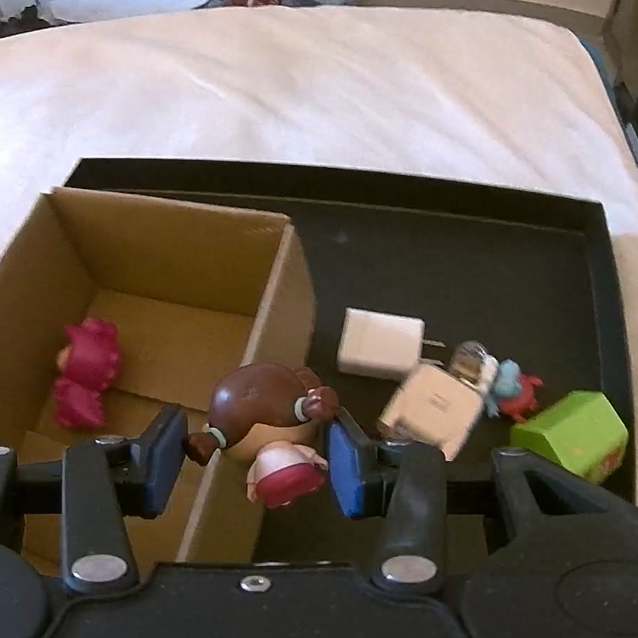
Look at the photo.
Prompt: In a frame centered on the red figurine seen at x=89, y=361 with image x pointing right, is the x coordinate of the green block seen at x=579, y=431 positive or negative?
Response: Positive

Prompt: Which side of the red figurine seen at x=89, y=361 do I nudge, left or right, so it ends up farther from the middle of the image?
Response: Right

